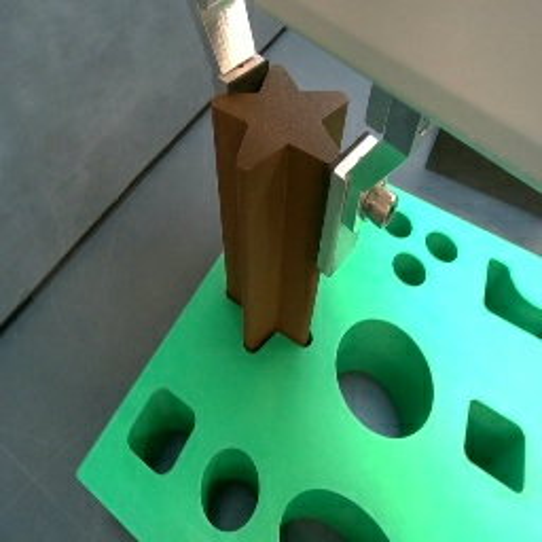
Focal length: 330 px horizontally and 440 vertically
Question: camera to pixel column 255, row 498 longer than camera to pixel column 113, row 462? Yes or no?
Answer: Yes

Question: Determine the distance from pixel column 346, row 337 to pixel column 392, row 81. Roughly is fine.
Answer: About 14 cm

Question: Tell me the distance from the viewpoint to pixel column 346, row 337. Roughly is fine.
Answer: About 20 cm

Question: Measure pixel column 291, row 278 to pixel column 136, row 195, straight line. Roughly is fine.
Answer: About 22 cm

